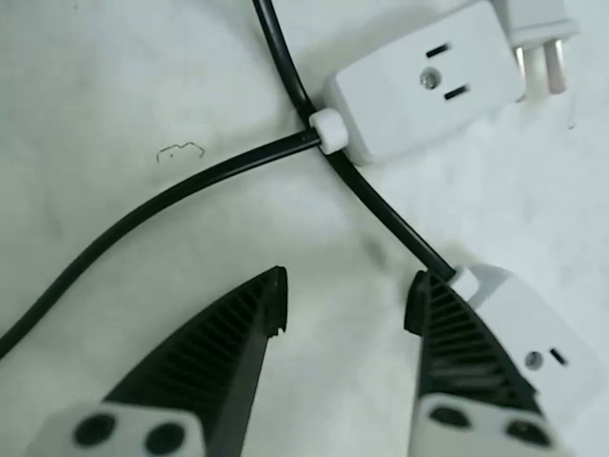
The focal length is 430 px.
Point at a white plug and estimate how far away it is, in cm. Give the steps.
Location: (447, 73)
Opposite edges: (347, 124), (508, 43)
Size in pixels = sqrt((508 - 347)**2 + (124 - 43)**2) = 180 px
Actual size ~ 5.0 cm
Depth = focal length * actual size / size in pixels = 430 * 5.0 / 180 = 11.9 cm
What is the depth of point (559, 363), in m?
0.125
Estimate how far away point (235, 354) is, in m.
0.094
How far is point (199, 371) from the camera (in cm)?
8.9
